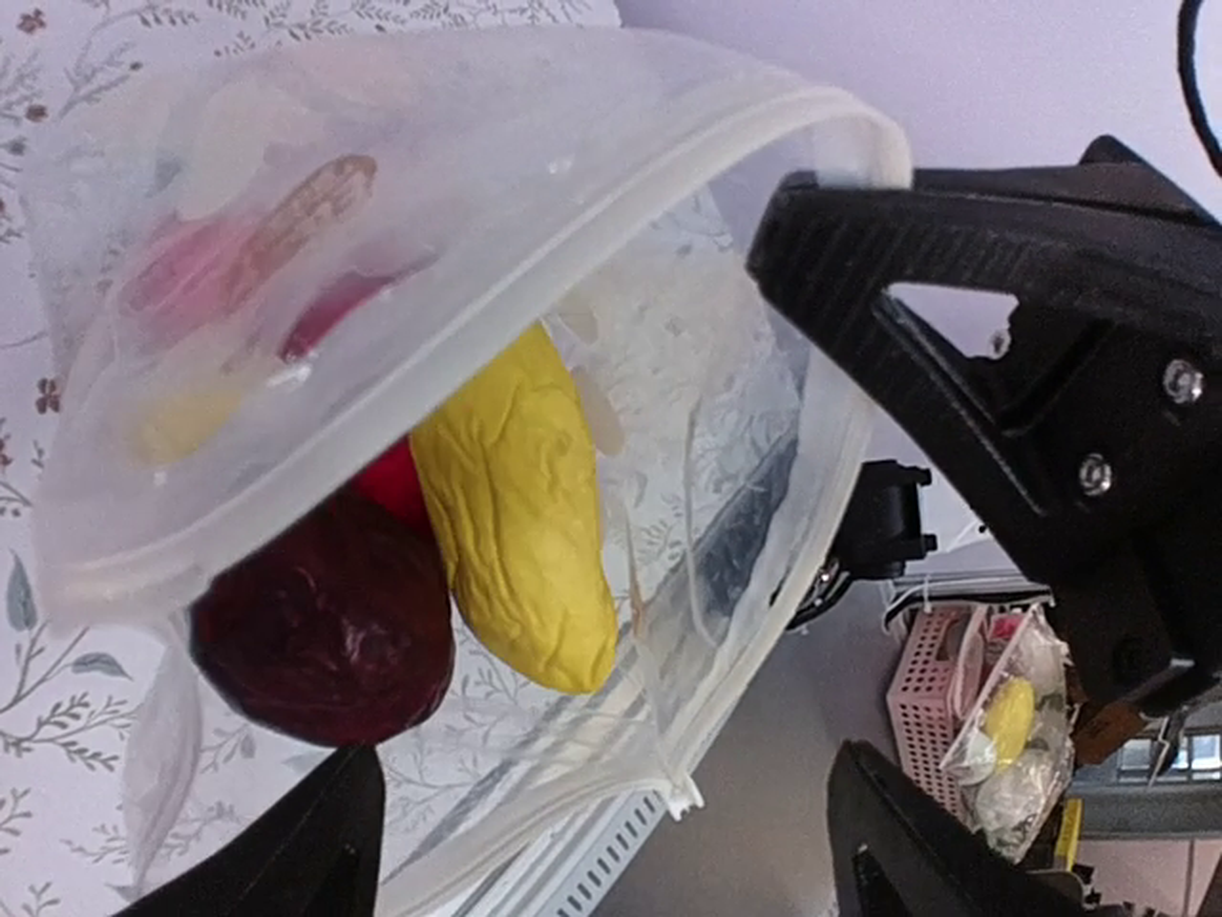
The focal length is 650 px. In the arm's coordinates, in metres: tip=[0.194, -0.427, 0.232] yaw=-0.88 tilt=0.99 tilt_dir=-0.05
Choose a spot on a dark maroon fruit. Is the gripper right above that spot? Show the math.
Dark maroon fruit: pixel (325, 639)
Where the gripper would land: (405, 716)
Gap right in the picture: about -0.020 m
Gap up in the picture: about 0.019 m
Picture right, in the arm's axes = (cos(yaw), sin(yaw)) = (cos(-0.88), sin(-0.88)) = (0.637, -0.771)
Picture up, in the arm's axes = (-sin(yaw), cos(yaw)) = (0.771, 0.637)
Move = gap right * picture right + gap up * picture up = -0.020 * (0.637, -0.771) + 0.019 * (0.771, 0.637) = (0.002, 0.028) m
New position = tip + move = (0.194, -0.427) + (0.002, 0.028) = (0.196, -0.399) m
Distance to move = sqrt(0.002^2 + 0.028^2) = 0.028 m
Lined up (within 0.02 m)? 0.028 >= 0.02, so no
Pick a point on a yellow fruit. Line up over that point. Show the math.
Yellow fruit: pixel (503, 449)
Where the gripper would land: (405, 716)
Gap right in the picture: about 0.011 m
Gap up in the picture: about 0.062 m
Picture right, in the arm's axes = (cos(yaw), sin(yaw)) = (cos(-0.88), sin(-0.88)) = (0.637, -0.771)
Picture up, in the arm's axes = (-sin(yaw), cos(yaw)) = (0.771, 0.637)
Move = gap right * picture right + gap up * picture up = 0.011 * (0.637, -0.771) + 0.062 * (0.771, 0.637) = (0.055, 0.031) m
New position = tip + move = (0.194, -0.427) + (0.055, 0.031) = (0.249, -0.396) m
Distance to move = sqrt(0.055^2 + 0.031^2) = 0.063 m
Lined up to begin with (within 0.02 m)? 0.063 >= 0.02, so no
